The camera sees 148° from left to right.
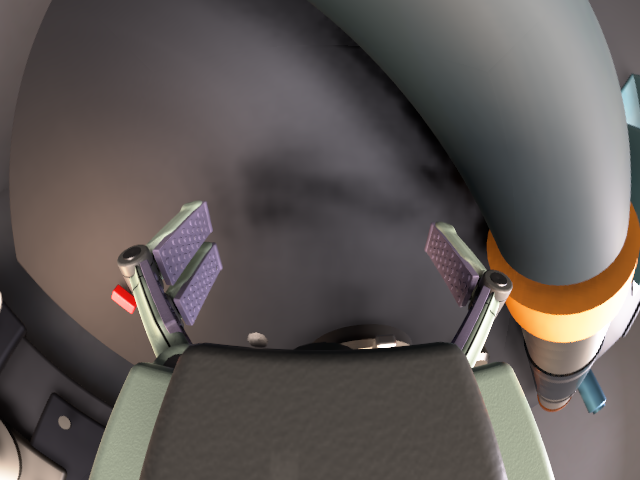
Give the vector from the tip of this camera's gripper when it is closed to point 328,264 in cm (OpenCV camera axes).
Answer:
(0.5, 2.0, 4.6)

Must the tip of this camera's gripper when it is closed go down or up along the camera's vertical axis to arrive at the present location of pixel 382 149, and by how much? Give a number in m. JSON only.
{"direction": "up", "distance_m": 0.050}

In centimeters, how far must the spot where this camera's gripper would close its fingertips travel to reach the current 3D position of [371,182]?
4.6

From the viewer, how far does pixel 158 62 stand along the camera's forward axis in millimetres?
101

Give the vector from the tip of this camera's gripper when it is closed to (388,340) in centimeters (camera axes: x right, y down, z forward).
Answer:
(4.3, 6.6, 1.3)

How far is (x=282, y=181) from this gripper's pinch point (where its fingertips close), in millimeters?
42

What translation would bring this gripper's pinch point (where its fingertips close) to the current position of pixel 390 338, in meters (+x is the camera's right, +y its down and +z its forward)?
(0.045, 0.066, 0.014)

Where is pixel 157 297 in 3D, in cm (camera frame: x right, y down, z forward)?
(-4.7, 1.7, 6.0)

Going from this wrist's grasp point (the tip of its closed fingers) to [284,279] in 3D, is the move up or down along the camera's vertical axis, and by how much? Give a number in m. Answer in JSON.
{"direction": "down", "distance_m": 0.032}

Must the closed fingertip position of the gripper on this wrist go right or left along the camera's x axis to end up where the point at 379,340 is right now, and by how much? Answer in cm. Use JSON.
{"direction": "right", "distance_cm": 3.7}

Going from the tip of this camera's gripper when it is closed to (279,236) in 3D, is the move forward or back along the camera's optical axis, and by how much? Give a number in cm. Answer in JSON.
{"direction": "forward", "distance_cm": 3.3}

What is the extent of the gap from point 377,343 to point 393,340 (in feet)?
0.035

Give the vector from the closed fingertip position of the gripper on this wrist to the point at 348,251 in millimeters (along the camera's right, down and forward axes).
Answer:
(19, 10, 40)

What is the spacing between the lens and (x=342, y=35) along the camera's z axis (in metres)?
0.100

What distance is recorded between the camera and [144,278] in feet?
0.221

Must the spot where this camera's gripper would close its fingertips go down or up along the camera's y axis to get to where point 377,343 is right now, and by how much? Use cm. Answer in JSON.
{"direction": "down", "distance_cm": 6.8}

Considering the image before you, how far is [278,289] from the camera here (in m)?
0.192

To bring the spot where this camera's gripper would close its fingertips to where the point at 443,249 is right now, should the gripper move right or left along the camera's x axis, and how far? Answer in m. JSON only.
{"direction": "right", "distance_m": 0.061}
